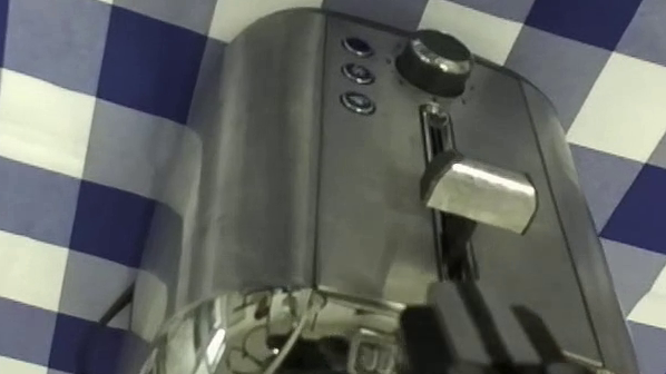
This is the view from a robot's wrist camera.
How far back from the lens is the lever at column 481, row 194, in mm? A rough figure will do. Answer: 207
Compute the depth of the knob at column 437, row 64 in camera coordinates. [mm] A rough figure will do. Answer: 276
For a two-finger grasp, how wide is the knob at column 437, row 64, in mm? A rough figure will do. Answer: 24
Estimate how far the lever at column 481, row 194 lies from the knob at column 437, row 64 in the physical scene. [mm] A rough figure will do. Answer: 84
